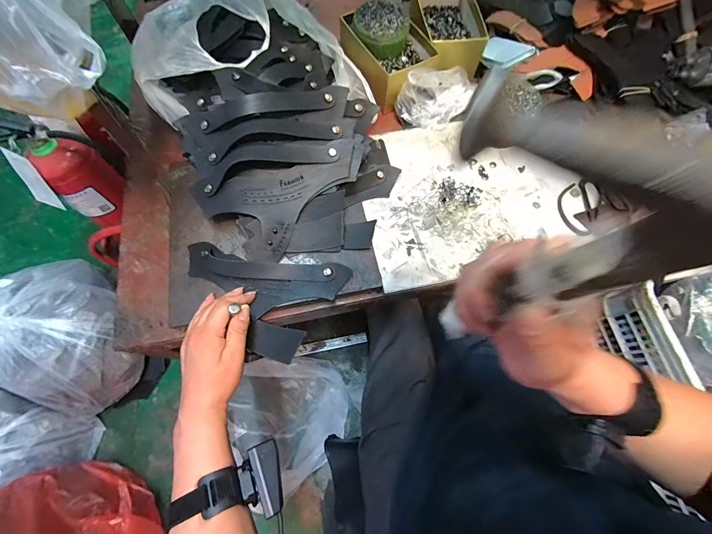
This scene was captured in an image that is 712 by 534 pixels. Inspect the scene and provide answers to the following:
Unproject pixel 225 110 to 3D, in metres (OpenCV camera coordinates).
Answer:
(-0.178, -0.213, 0.419)

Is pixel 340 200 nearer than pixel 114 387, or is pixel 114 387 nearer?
pixel 340 200

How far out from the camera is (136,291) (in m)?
0.459

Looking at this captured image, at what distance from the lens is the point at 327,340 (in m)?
0.900

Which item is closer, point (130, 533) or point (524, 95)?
point (524, 95)

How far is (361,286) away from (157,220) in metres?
0.353

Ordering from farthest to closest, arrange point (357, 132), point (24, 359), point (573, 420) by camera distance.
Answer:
point (24, 359)
point (357, 132)
point (573, 420)

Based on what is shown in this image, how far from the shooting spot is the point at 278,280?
43.9cm

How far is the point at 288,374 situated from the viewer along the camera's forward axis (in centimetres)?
80.4

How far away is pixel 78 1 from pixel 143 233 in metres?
0.288

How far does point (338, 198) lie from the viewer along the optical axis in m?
0.460

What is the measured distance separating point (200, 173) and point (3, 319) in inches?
26.88

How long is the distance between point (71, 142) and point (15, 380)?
1.781ft

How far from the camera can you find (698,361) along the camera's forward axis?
0.606 meters

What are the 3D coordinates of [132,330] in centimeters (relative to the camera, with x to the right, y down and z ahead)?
(-31.8, 9.1, 43.7)

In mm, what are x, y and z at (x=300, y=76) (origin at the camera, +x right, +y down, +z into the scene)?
(-88, -302, 488)

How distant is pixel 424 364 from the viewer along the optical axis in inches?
21.17

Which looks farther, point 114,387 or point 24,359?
point 114,387

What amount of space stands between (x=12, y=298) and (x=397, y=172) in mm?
935

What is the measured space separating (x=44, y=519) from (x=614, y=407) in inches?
39.15

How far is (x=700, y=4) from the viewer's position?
599 millimetres

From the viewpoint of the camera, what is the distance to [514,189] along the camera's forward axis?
512 millimetres

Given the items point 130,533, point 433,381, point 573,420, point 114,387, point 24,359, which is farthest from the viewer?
point 114,387
